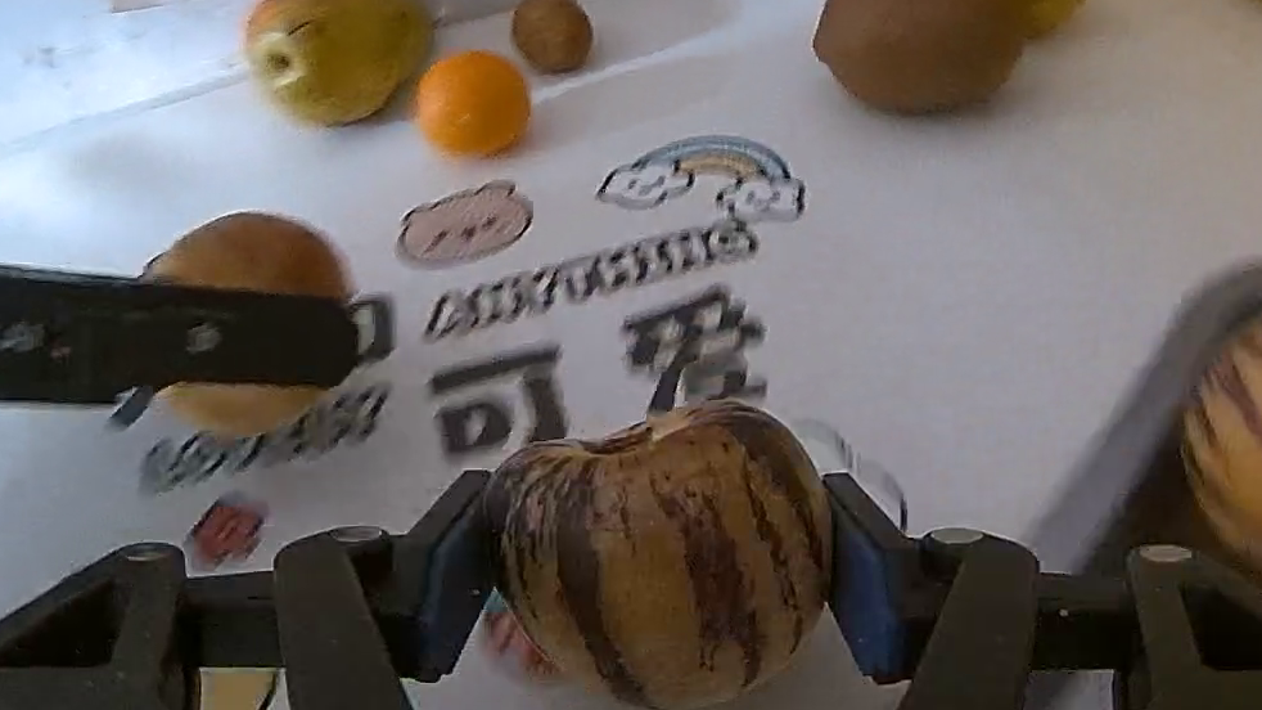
Suppose the orange at (471,94) and the darker striped melon swapped positions. From the camera's view, which side of the orange at (471,94) would the darker striped melon sit on, left or right?
(A) left (B) right
Answer: (A)
When a scanner sweeps this picture from top to bottom, does it reach the orange at (471,94) later than the darker striped melon?
(A) yes (B) no
Answer: (B)
If the camera faces along -z, as in OpenGL, which would have the smaller z coordinate, the darker striped melon or the orange at (471,94)?
(A) the darker striped melon (B) the orange
Answer: (B)
If a banner gradually covered the image from the bottom up, which of the darker striped melon or the orange at (471,94) would be hidden first?
(A) the darker striped melon (B) the orange
Answer: (A)
Which side edge of the image does the darker striped melon manage to be nearer to than the orange at (471,94), left or right?
(A) right (B) left
Answer: (A)
